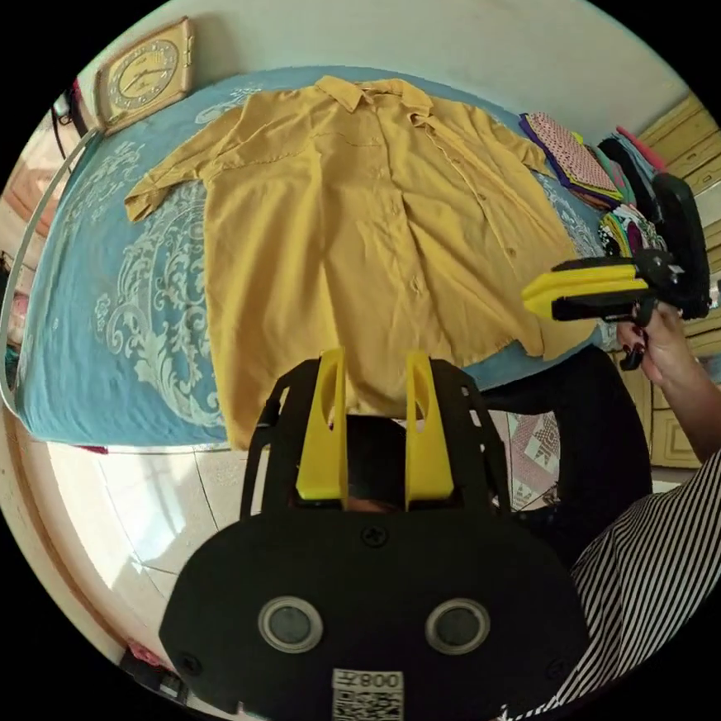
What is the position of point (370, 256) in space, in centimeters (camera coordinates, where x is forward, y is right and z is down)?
(31.6, 1.3, -15.0)

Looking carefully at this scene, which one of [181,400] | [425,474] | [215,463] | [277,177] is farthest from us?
[215,463]

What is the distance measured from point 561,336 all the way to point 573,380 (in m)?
0.126

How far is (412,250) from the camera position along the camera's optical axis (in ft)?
1.076

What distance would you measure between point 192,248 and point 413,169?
0.420 meters

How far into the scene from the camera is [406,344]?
29.9 centimetres

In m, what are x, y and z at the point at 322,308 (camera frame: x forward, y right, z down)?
(0.293, -0.049, -0.067)

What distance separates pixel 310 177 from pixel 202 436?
44.0 cm

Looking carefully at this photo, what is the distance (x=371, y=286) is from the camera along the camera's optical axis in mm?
309

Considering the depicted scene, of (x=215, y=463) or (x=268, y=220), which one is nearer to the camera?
(x=268, y=220)

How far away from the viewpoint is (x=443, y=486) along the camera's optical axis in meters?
0.061

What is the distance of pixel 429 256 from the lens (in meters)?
0.333

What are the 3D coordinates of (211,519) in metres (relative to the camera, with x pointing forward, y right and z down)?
(0.788, -0.699, 0.726)

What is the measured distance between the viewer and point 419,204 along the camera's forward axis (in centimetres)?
34.6

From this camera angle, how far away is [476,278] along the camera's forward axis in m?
0.337

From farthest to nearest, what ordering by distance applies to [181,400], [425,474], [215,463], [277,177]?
[215,463] > [277,177] > [181,400] > [425,474]

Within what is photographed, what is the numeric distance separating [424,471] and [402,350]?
9.36 inches

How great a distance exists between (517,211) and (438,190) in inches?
7.98

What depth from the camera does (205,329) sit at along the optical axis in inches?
10.69

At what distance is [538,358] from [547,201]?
451mm

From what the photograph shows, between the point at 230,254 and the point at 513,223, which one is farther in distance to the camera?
the point at 513,223

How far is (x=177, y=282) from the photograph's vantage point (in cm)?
27.1

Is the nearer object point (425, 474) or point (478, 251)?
point (425, 474)
